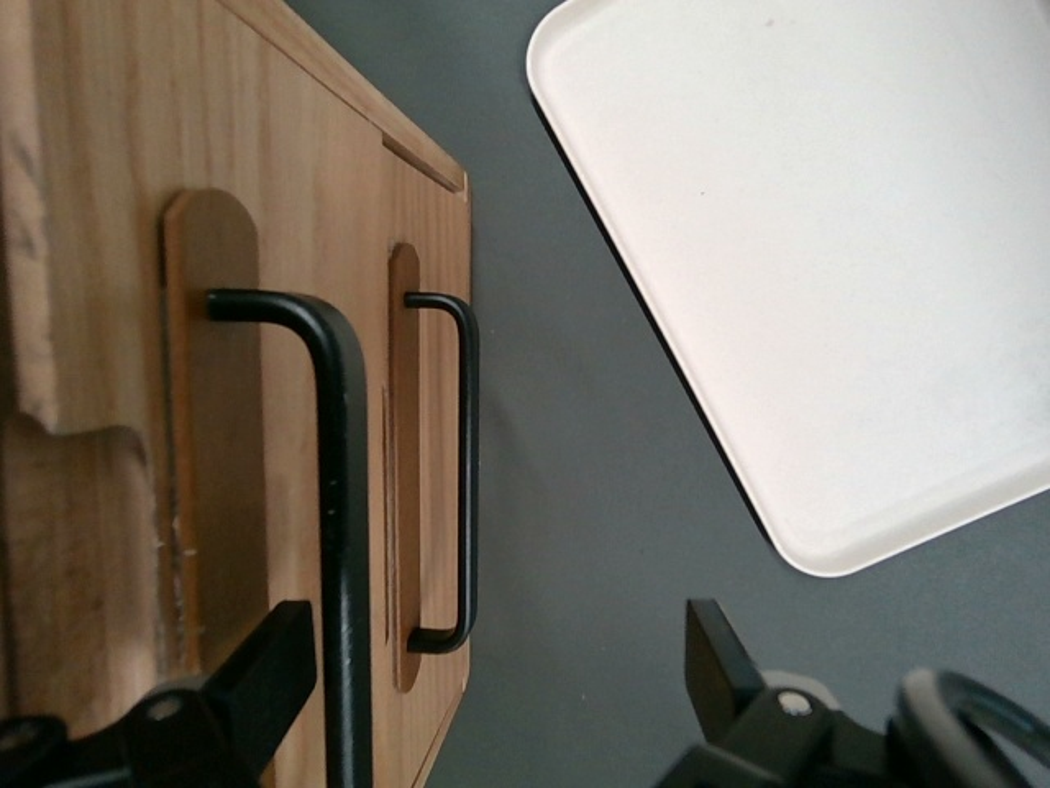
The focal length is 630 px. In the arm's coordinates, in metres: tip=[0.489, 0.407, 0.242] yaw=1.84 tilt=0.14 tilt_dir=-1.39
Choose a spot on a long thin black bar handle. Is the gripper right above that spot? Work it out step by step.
Long thin black bar handle: at (319, 324)
Going straight down, the gripper lands at: (576, 430)
Gap right in the picture ≈ -0.030 m
Gap up in the picture ≈ 0.072 m
Picture right, in the arm's axes = (cos(yaw), sin(yaw)) = (cos(1.84), sin(1.84)) = (-0.266, 0.964)
Picture up, in the arm's axes = (-sin(yaw), cos(yaw)) = (-0.964, -0.266)
Move = gap right × picture right + gap up × picture up = -0.030 × (-0.266, 0.964) + 0.072 × (-0.964, -0.266) = (-0.061, -0.048) m
New position = tip + move = (0.489, 0.407) + (-0.061, -0.048) = (0.428, 0.359) m
Length of the move = √((-0.061)² + (-0.048)²) = 0.078 m
Lined up (within 0.02 m)? 0.078 ≥ 0.02, so no
